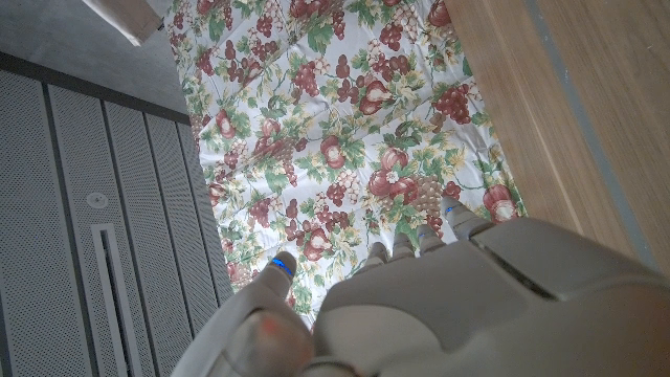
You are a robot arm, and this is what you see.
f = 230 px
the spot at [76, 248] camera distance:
38in
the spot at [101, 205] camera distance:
43in
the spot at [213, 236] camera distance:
63in
